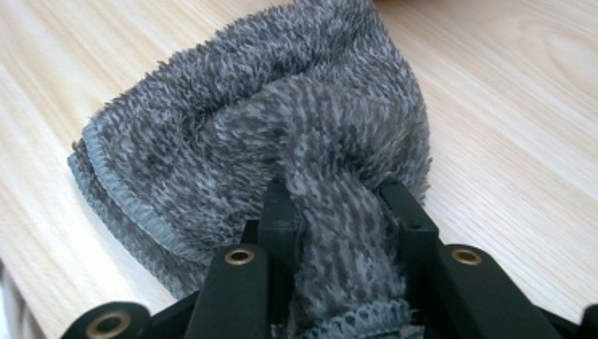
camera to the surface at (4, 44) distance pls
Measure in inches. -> 7.5 inches.
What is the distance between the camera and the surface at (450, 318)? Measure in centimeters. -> 5.9 centimeters.
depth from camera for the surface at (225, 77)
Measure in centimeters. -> 11.4 centimeters.
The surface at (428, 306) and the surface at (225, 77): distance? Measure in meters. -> 0.088 meters.
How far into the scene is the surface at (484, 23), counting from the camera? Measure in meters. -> 0.187 meters.
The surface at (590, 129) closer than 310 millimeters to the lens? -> Yes.
